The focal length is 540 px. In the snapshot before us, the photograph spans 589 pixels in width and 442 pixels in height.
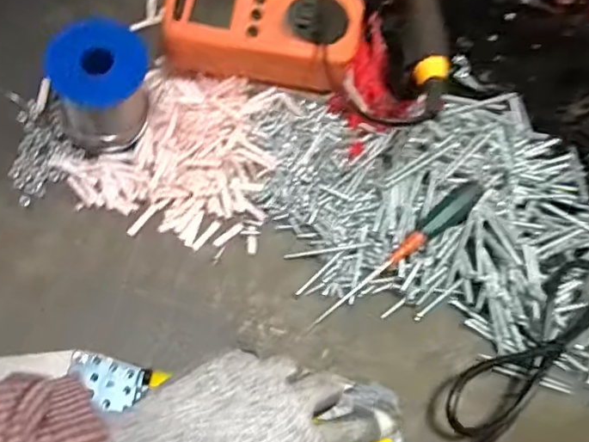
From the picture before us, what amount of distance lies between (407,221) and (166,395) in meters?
0.21

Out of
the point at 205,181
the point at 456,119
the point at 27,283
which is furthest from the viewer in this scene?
the point at 456,119

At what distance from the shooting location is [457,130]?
1.392 ft

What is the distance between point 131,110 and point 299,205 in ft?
0.46

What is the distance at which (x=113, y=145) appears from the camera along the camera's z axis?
393 mm

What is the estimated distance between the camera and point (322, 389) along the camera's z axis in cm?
29.1

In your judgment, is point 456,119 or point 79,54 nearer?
point 79,54

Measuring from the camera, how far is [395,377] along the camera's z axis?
0.37 m

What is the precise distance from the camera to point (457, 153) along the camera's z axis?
0.42 metres

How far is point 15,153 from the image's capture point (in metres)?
0.37

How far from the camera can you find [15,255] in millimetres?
346

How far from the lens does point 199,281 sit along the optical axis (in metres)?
0.37

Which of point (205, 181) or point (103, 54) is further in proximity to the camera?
point (205, 181)

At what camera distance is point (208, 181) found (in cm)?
38.8

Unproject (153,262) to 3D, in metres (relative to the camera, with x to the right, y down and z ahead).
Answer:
(-0.099, 0.029, 0.366)

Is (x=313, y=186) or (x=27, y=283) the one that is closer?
(x=27, y=283)

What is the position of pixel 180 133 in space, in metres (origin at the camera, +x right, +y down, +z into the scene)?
(-0.083, -0.062, 0.388)

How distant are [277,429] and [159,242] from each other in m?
0.17

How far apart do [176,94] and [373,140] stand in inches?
5.70

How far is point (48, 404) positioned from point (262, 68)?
0.883ft

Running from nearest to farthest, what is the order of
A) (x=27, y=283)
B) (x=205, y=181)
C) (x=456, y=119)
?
(x=27, y=283), (x=205, y=181), (x=456, y=119)

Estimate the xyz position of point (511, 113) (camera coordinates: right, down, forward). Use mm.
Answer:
(148, -72, 442)

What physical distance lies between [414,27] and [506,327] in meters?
0.20
